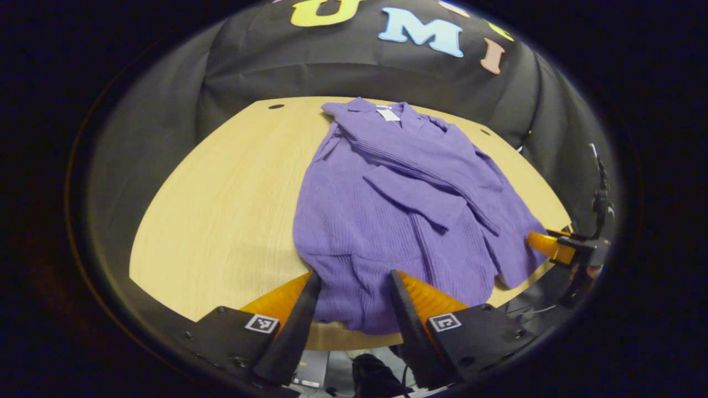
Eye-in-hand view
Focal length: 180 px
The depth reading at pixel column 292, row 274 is 16.3 centimetres.
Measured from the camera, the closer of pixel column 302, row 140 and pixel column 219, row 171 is pixel column 219, row 171.
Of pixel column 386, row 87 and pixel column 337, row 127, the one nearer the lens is pixel column 337, row 127.
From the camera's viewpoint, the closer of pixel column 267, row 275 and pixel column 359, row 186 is pixel column 267, row 275.
